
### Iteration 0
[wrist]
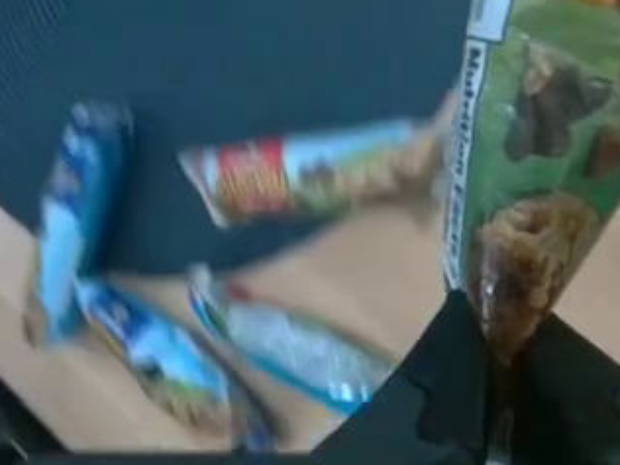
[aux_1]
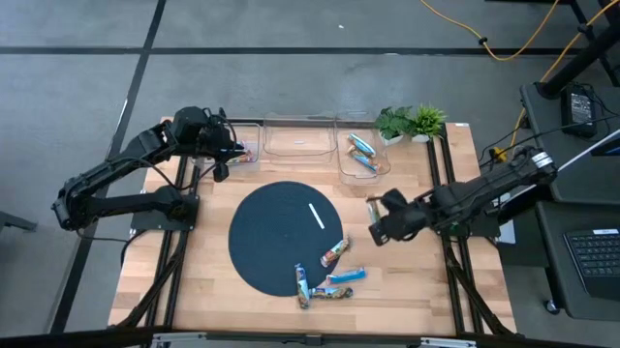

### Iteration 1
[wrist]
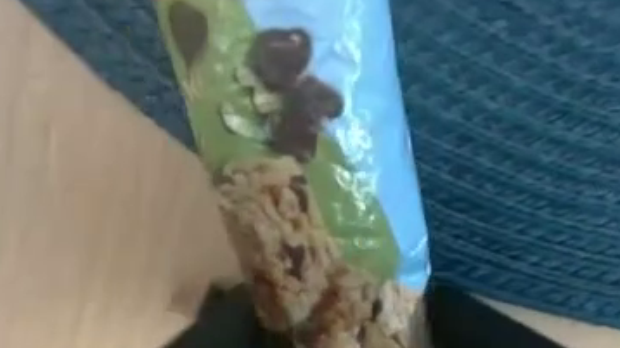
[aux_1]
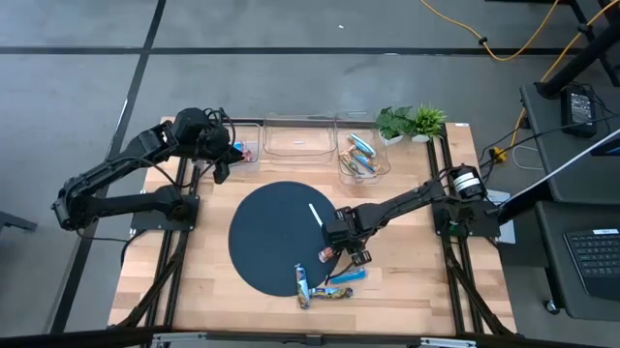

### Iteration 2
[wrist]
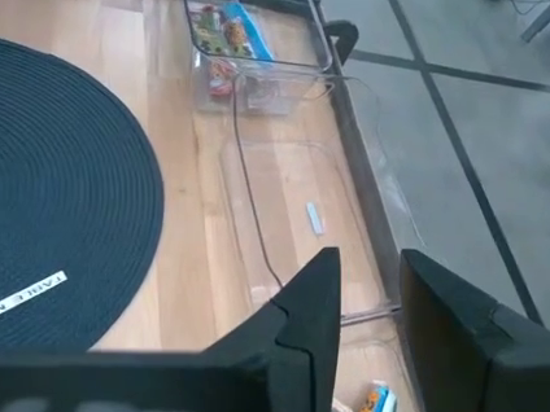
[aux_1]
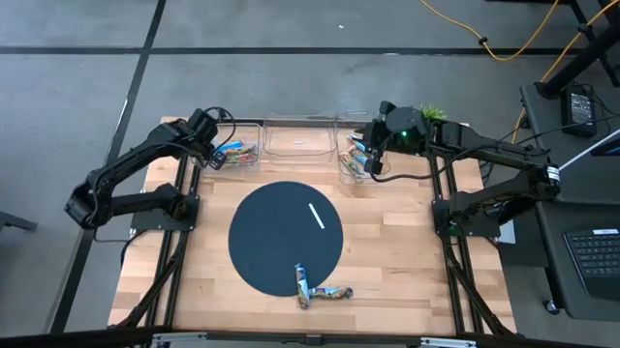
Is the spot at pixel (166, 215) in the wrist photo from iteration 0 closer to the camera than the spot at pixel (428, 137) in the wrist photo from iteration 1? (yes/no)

no

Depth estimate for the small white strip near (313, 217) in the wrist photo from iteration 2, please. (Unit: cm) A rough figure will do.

49 centimetres

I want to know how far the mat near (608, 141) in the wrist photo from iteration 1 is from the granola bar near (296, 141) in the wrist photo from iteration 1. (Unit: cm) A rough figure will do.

6 centimetres

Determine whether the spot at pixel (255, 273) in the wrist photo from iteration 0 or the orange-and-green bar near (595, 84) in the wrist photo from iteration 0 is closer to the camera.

the orange-and-green bar near (595, 84) in the wrist photo from iteration 0

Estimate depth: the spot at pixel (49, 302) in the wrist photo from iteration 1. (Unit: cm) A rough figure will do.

10 centimetres

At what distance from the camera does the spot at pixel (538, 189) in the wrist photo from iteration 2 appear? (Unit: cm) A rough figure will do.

213 centimetres

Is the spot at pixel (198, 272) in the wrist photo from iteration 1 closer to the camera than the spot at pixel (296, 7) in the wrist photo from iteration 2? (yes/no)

yes

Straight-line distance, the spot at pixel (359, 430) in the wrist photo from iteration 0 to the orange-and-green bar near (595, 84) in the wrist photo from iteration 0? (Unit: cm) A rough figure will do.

5 centimetres

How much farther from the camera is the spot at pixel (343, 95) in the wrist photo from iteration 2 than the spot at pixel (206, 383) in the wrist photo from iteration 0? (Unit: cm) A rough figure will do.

27 centimetres

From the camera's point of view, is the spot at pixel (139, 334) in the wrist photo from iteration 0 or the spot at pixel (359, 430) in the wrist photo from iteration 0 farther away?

the spot at pixel (139, 334) in the wrist photo from iteration 0

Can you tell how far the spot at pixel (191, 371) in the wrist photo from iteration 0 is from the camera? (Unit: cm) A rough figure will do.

32 centimetres

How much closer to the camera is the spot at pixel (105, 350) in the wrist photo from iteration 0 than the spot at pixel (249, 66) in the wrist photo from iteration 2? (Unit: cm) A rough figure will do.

6 centimetres

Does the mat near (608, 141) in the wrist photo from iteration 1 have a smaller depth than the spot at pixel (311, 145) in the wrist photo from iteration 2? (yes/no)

yes

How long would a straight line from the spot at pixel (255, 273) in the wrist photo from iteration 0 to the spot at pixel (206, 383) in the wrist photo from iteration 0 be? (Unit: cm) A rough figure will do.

6 centimetres

